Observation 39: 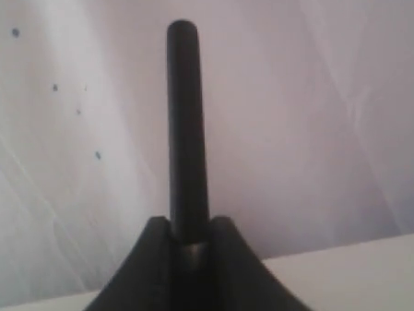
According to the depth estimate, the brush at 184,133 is 11.7 centimetres from the camera.
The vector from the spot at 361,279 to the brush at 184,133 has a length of 36.2 centimetres.
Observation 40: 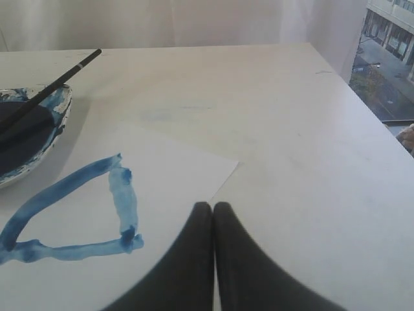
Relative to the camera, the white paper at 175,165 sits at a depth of 37.3 centimetres.
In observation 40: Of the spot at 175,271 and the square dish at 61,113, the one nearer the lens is the spot at 175,271.
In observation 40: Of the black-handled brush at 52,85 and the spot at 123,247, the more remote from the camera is the black-handled brush at 52,85.
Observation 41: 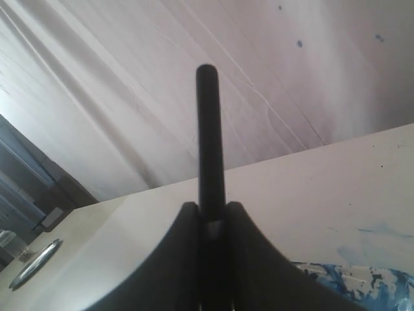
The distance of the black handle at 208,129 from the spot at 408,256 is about 24.6 centimetres.
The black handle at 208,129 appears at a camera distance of 11.8 centimetres.
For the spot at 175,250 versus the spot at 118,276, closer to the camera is the spot at 175,250.
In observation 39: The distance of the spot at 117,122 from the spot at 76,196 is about 16.5 centimetres.
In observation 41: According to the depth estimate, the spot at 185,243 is 8.7 centimetres from the camera.
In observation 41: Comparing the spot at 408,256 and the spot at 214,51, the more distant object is the spot at 214,51.
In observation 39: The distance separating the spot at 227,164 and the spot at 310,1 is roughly 21.7 centimetres.
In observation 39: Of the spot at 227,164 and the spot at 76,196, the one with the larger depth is the spot at 76,196.
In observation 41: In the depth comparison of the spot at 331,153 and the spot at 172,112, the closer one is the spot at 331,153.
